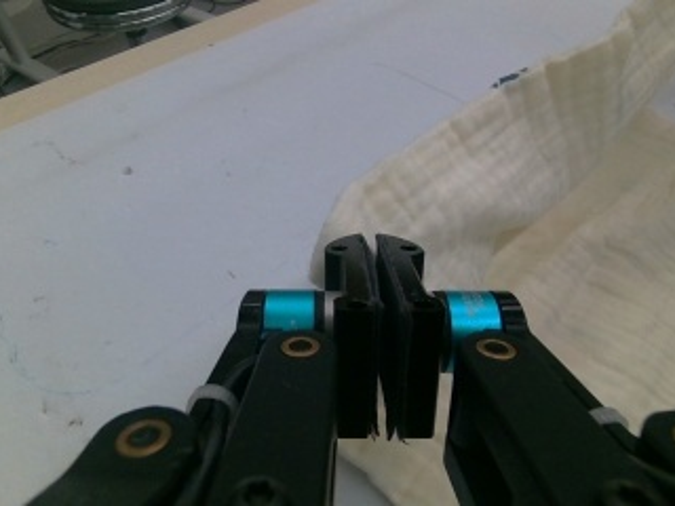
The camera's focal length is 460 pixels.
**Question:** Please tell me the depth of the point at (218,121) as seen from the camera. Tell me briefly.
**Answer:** Around 11.4 inches.

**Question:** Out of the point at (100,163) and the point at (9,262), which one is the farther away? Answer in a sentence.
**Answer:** My answer is the point at (100,163).

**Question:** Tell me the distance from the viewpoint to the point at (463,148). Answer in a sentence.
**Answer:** I'd say 6.9 inches.

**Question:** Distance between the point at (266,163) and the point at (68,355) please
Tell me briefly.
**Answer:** Somewhere around 5.5 inches.

